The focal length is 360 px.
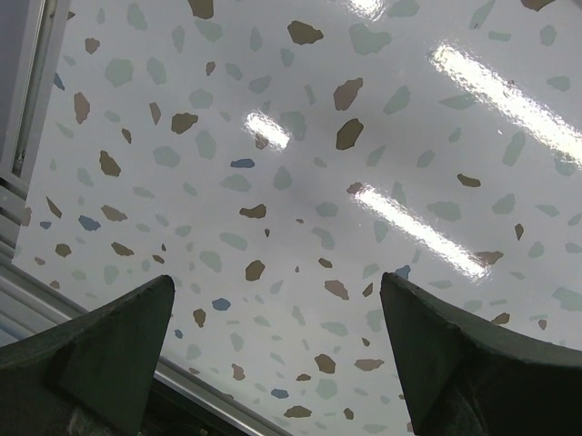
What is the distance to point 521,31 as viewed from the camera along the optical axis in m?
0.17

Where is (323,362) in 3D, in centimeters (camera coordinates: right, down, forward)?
(2.1, 11.4, 28.5)

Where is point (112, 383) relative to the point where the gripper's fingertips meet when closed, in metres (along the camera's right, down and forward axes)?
(-0.043, 0.020, -0.052)

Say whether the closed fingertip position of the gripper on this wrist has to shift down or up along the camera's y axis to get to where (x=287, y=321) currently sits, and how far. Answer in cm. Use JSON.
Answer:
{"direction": "down", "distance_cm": 5.3}

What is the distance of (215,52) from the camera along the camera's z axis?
0.675 feet

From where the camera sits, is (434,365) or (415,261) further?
(415,261)

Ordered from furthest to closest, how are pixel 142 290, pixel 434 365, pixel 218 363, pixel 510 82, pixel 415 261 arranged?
pixel 218 363 > pixel 415 261 > pixel 510 82 > pixel 142 290 > pixel 434 365

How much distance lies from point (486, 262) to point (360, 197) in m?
0.09

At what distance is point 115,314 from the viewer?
100 mm

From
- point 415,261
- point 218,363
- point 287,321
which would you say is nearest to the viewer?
point 415,261

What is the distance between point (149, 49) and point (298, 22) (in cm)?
9.3

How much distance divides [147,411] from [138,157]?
0.835ft

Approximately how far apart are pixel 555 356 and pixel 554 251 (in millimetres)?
184

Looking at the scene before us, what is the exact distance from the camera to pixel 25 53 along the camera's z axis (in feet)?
0.81

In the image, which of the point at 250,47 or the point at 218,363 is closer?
the point at 250,47

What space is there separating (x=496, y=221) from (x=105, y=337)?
210 mm

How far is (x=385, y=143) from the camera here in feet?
0.68

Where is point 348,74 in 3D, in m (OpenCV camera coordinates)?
(0.029, -0.082, 0.196)

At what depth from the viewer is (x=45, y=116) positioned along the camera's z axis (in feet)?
0.81

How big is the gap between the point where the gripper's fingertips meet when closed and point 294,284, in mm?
114

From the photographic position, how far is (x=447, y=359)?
0.09 meters

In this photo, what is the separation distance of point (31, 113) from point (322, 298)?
25.3 centimetres

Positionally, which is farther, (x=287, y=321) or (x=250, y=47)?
(x=287, y=321)

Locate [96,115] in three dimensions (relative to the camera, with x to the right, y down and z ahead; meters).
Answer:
(-0.135, -0.071, 0.237)

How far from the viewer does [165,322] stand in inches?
5.41

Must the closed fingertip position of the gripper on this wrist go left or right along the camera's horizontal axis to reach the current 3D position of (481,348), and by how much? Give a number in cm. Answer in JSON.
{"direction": "right", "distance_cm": 4.7}

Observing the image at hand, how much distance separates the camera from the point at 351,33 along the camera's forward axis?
0.19m
